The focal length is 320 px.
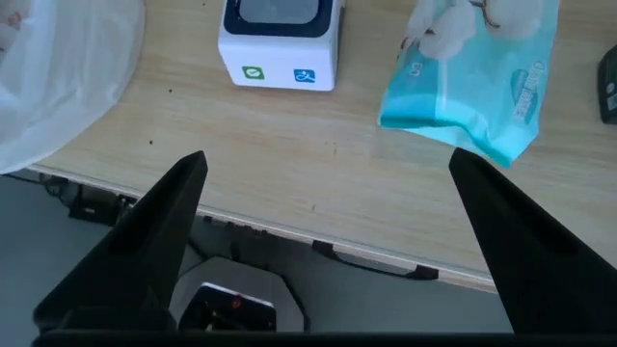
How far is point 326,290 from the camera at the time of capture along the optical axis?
109.6 cm

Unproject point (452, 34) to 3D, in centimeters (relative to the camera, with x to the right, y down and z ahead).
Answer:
(10.3, -10.0, 22.2)

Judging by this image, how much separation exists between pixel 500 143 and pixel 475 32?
0.080 metres

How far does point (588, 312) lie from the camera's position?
0.209 ft

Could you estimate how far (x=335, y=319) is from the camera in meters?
1.072

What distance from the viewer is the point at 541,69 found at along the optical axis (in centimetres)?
21.3

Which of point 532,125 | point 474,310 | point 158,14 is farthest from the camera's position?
point 474,310

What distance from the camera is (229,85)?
0.291 m

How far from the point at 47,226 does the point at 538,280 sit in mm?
1595

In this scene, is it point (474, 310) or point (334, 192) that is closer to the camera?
point (334, 192)

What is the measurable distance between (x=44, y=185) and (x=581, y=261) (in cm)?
165.5

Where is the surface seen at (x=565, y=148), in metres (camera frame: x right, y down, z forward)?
(0.218, -0.021, 0.263)

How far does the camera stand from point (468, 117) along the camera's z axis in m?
0.215

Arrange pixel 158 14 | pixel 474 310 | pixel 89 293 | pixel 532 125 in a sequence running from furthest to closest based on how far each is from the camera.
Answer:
pixel 474 310, pixel 158 14, pixel 532 125, pixel 89 293

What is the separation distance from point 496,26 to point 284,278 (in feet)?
3.399

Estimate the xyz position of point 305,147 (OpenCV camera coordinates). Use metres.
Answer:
(-0.002, -0.022, 0.270)

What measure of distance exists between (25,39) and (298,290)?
1024 millimetres

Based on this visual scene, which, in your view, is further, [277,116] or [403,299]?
[403,299]

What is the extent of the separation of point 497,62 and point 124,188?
30.8cm

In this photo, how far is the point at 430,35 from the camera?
0.229 m

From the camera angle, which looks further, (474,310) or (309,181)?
(474,310)

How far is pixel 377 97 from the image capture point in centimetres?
28.1

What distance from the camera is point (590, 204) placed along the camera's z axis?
0.250 m
